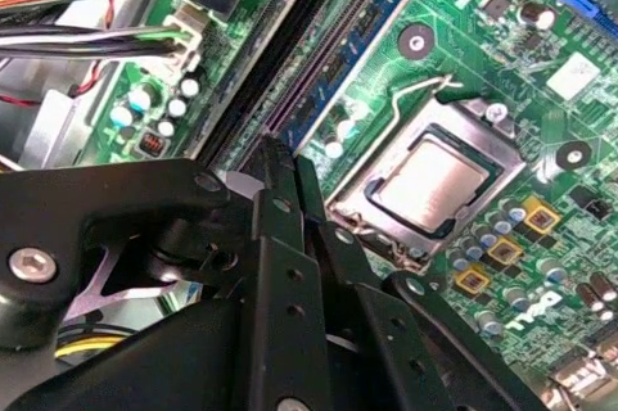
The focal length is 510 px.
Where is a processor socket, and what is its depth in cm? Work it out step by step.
Position in the image: (436, 179)
Edges: (378, 232), (486, 124)
Span in the image = sqrt((486 - 378)^2 + (232 - 124)^2) = 153 px
Actual span ≈ 5.6 cm
Depth = focal length * actual span / span in the image = 510 * 5.6 / 153 = 18.7 cm
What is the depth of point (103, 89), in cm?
19.6
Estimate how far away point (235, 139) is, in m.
0.190
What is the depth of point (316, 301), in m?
0.091
